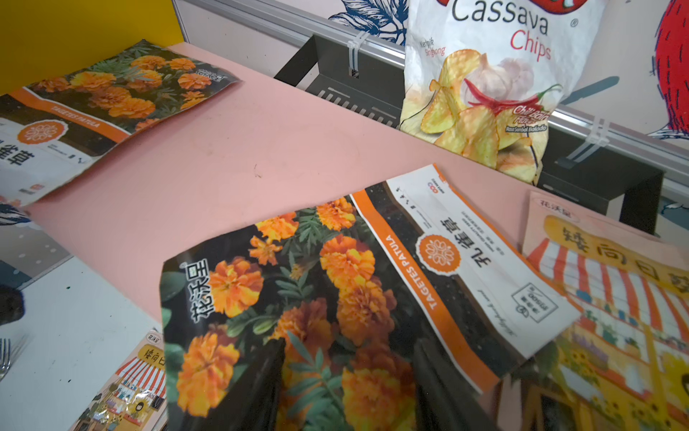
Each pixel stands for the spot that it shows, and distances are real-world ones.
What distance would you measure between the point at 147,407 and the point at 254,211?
462mm

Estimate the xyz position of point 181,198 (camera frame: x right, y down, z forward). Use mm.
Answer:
(-96, -8, 141)

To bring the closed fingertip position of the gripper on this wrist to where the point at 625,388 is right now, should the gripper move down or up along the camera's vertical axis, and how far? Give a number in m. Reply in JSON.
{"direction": "down", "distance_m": 0.019}

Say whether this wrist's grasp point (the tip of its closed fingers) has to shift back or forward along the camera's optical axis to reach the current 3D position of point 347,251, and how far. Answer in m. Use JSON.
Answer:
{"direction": "forward", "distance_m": 0.034}

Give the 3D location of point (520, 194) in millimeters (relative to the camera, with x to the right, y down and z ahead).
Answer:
(128, -12, 178)

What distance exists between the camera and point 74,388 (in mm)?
391

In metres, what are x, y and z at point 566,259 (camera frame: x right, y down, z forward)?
(0.130, 0.026, 0.142)

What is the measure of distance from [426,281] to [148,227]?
0.486 ft

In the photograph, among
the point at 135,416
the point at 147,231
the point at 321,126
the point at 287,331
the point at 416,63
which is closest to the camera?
the point at 287,331

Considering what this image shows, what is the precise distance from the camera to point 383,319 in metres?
0.110

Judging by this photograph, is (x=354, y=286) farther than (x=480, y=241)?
No

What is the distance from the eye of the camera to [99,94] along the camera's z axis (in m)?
0.187

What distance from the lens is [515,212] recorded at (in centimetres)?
16.5

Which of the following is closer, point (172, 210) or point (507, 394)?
point (507, 394)

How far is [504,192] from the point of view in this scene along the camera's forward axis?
0.177 m

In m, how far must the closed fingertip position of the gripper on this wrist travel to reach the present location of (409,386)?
0.028

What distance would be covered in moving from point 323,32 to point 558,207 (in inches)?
12.56

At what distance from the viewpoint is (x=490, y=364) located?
0.104 meters

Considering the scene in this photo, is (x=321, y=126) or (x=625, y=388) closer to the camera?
(x=625, y=388)

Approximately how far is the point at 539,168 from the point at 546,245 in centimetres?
12.6

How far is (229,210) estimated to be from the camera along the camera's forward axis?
14.1 cm

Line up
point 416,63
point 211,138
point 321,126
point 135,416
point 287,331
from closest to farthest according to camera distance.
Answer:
point 287,331, point 211,138, point 321,126, point 416,63, point 135,416

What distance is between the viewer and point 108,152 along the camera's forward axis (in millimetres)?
156

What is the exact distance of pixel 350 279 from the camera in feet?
0.393

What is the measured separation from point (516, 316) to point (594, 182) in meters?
0.248

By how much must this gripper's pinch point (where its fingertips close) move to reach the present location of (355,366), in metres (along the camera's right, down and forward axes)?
(0.003, 0.007, 0.003)

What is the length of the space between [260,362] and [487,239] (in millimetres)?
134
